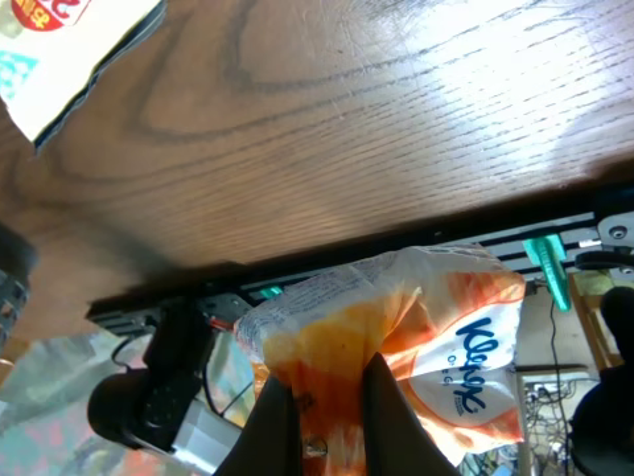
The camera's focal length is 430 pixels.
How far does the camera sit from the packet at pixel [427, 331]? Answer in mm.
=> It's about 100 millimeters away.
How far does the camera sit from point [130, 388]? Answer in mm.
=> It's about 407 millimeters away.
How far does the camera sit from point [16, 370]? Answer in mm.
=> It's about 847 millimeters away.
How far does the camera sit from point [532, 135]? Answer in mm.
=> It's about 242 millimeters away.
